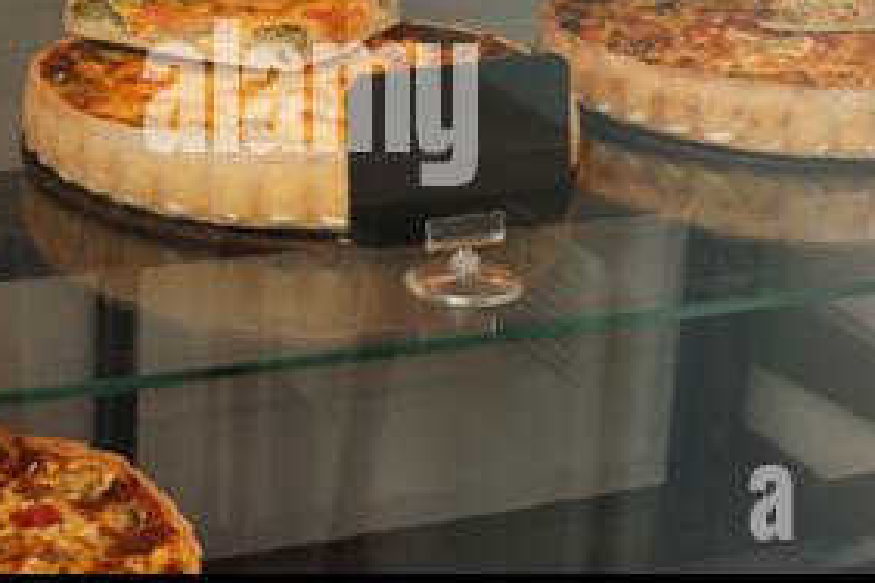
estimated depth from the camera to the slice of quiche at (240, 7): 1.5 metres
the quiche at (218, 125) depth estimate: 1.4 metres
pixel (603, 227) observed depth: 1.5 metres
